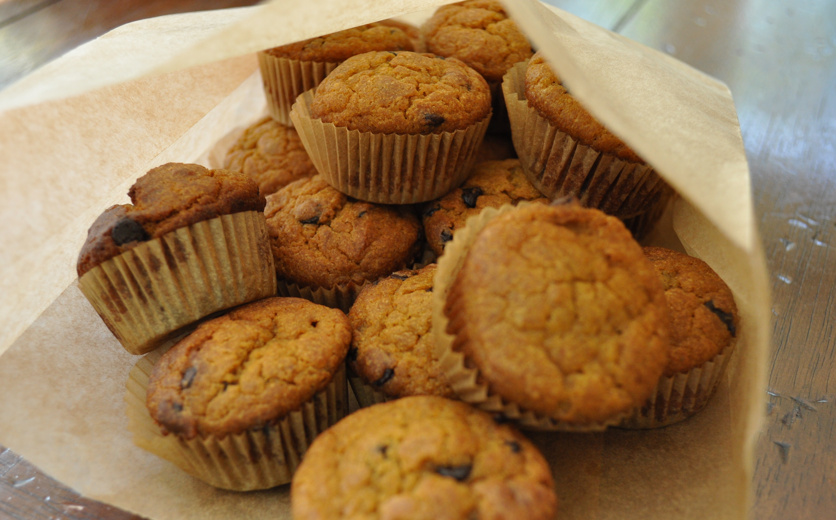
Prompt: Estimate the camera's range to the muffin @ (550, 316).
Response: About 0.193 m from the camera.

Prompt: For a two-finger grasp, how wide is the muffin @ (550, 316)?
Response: Roughly 0.066 m.

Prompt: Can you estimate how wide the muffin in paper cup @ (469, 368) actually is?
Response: It's about 0.064 m across.

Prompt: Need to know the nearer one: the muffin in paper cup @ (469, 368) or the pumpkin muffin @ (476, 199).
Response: Pretty sure it's the muffin in paper cup.

